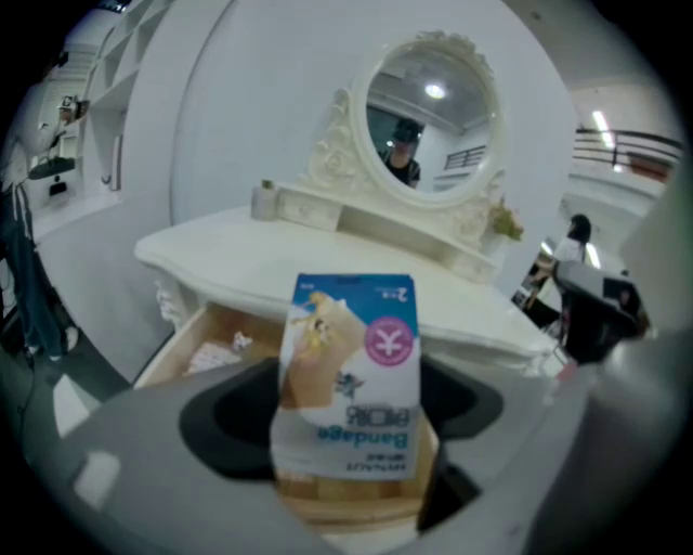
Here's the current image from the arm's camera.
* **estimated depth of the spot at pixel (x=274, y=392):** 8.1 centimetres
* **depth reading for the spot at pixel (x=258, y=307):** 16.0 centimetres
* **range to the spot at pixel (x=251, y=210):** 33.8 centimetres
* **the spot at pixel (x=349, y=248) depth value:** 36.2 centimetres
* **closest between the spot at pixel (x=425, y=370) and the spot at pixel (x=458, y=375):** the spot at pixel (x=458, y=375)
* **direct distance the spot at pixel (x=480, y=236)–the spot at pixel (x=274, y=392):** 71.2 centimetres
